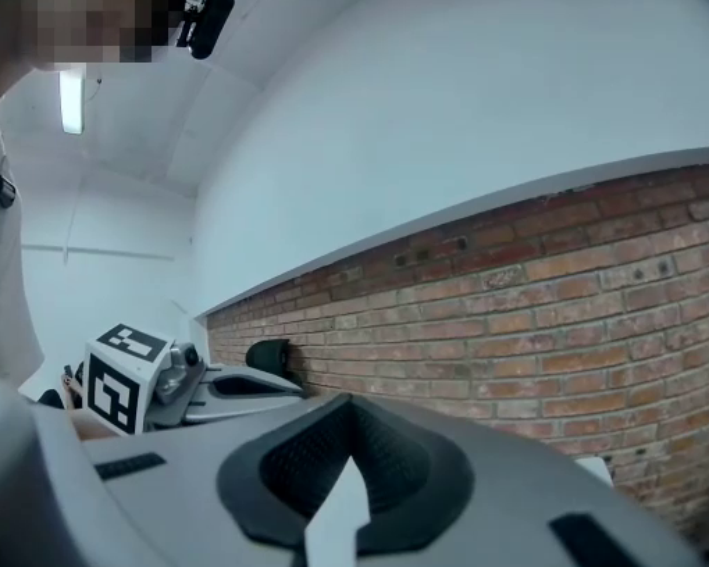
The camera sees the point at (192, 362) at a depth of 17.0 cm.
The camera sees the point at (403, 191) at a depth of 50.6 cm.
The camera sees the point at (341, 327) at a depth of 78.8 cm.
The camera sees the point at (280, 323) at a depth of 106.1 cm.
